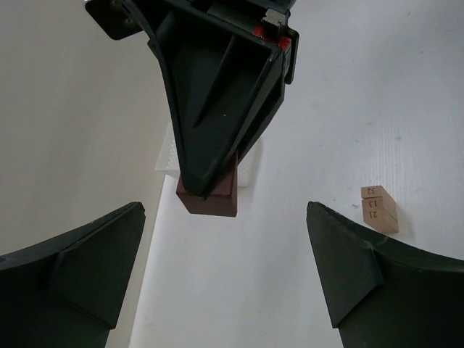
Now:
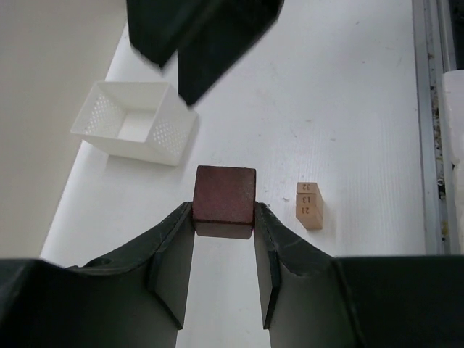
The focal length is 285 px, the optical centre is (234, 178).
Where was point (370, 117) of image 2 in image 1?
[438, 107]
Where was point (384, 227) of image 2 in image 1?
out of view
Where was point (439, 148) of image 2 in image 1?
out of view
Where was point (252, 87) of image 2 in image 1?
[308, 101]
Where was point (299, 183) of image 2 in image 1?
[362, 188]
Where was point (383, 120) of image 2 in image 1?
[454, 108]
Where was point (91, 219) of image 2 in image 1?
[179, 242]
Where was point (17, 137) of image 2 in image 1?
[117, 180]
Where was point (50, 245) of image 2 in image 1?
[150, 268]
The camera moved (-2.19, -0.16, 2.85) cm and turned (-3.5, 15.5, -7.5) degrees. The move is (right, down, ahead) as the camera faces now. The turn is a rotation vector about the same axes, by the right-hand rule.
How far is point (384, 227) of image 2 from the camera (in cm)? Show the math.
Same point in image 1: out of view, so can't triangulate
Estimated depth ~ 37.2 cm
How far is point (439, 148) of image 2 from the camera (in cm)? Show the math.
Same point in image 1: out of view, so can't triangulate
Estimated depth ~ 39.5 cm
